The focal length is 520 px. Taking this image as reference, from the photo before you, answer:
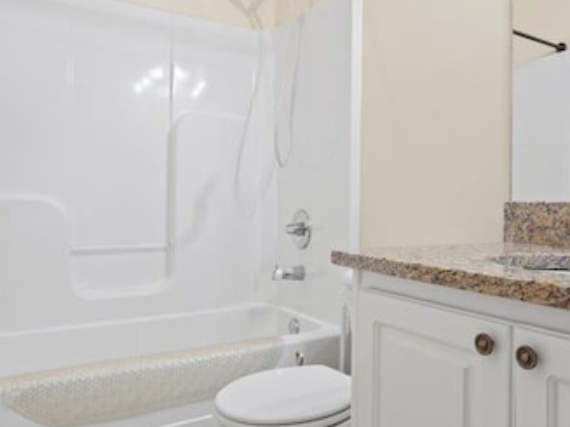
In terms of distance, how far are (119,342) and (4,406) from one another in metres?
0.83

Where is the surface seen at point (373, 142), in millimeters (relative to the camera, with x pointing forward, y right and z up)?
(1952, 344, 271)

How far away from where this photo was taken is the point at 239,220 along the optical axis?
2676 millimetres

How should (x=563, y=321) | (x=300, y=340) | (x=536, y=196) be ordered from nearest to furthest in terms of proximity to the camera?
(x=563, y=321) → (x=536, y=196) → (x=300, y=340)

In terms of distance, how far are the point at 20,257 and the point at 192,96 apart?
1.01m

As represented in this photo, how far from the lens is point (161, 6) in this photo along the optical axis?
2486 mm

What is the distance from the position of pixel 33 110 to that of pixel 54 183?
0.31 meters

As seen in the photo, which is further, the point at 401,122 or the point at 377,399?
the point at 401,122

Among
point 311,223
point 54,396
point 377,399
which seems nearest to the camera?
point 377,399

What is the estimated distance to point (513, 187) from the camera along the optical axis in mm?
1409

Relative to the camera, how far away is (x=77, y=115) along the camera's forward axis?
2338mm

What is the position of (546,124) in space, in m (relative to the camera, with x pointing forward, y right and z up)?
(1.31, 0.70, 0.24)

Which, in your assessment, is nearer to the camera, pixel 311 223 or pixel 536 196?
pixel 536 196

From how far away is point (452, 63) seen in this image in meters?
1.59

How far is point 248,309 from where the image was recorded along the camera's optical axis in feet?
8.62

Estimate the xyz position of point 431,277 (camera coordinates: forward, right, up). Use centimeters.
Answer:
(89, 26, -11)

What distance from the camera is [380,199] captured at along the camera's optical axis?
1.93 meters

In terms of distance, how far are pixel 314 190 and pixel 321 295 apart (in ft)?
1.50

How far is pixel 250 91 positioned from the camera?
106 inches

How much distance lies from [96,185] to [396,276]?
5.69 ft

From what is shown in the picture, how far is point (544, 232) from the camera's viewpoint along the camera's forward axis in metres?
1.32

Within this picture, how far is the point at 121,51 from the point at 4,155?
65cm
